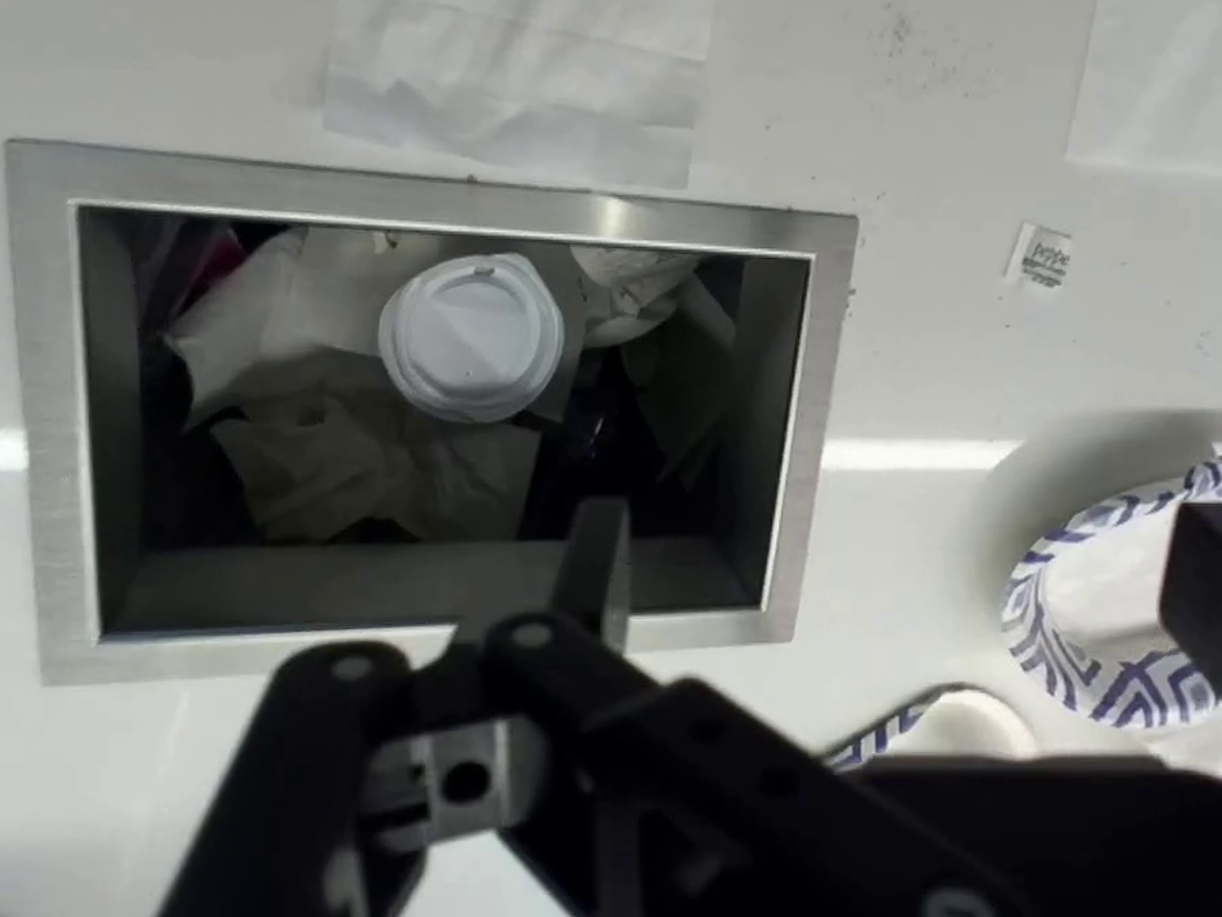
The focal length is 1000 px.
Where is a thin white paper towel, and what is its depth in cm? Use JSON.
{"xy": [518, 52], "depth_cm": 34.2}
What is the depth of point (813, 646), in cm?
46.3
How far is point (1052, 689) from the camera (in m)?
0.48
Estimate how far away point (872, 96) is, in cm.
38.4
